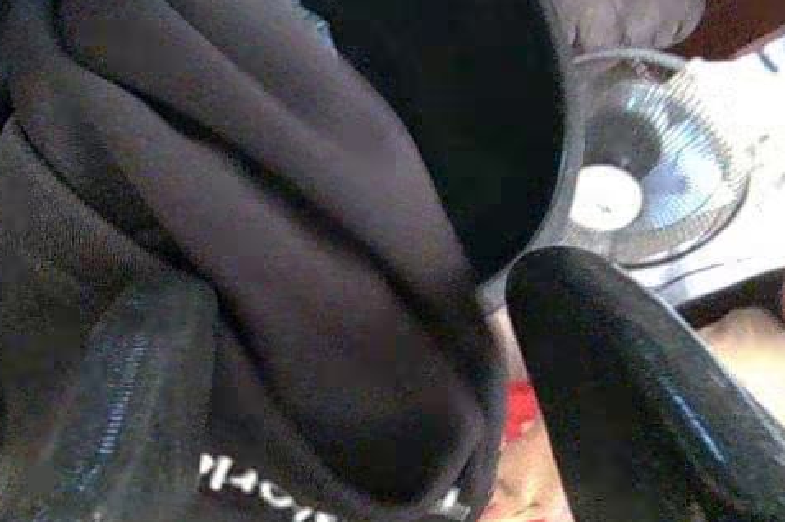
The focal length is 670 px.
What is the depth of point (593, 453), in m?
0.08
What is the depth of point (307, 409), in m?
0.11
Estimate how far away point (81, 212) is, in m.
0.11
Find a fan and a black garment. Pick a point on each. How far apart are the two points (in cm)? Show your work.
Fan: pixel (662, 183), depth ~ 90.4 cm
Black garment: pixel (66, 104), depth ~ 11.4 cm
Gap in the image plane ~ 51.3 cm
Depth gap = 90.4 - 11.4 = 79.0 cm
Straight-line distance = sqrt(gap in the image plane**2 + depth gap**2) = sqrt(51.3**2 + 79.0**2) = 94.2 cm
